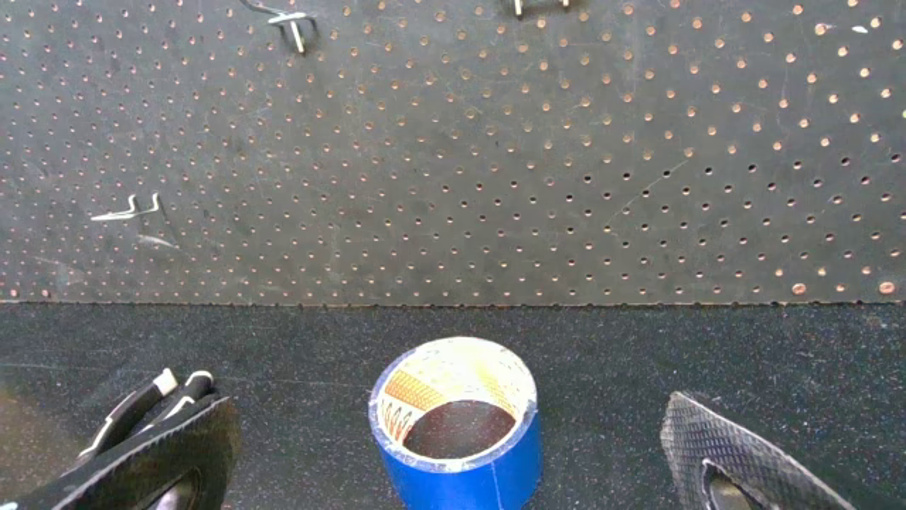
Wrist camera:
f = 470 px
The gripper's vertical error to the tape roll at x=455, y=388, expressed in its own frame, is 14.0cm down.
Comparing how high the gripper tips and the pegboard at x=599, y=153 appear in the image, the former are lower.
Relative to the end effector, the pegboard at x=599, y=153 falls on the right.
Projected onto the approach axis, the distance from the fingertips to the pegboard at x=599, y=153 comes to 23.6cm.
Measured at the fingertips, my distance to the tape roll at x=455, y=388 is 20.4cm.
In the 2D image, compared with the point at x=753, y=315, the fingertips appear lower.
